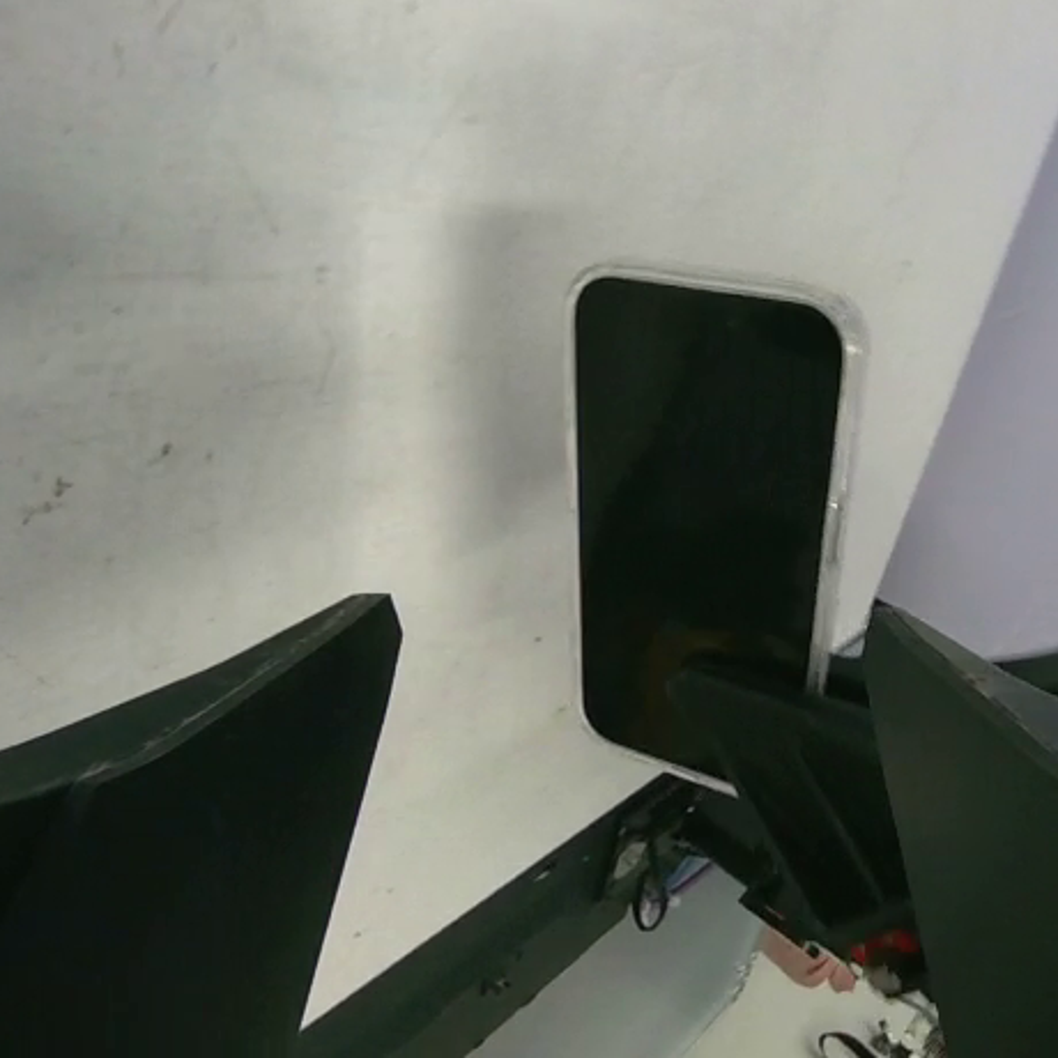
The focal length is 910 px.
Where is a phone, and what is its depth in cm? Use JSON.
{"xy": [711, 380], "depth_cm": 21.4}
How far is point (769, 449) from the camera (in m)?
0.21
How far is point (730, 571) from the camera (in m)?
0.24
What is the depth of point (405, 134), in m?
0.23
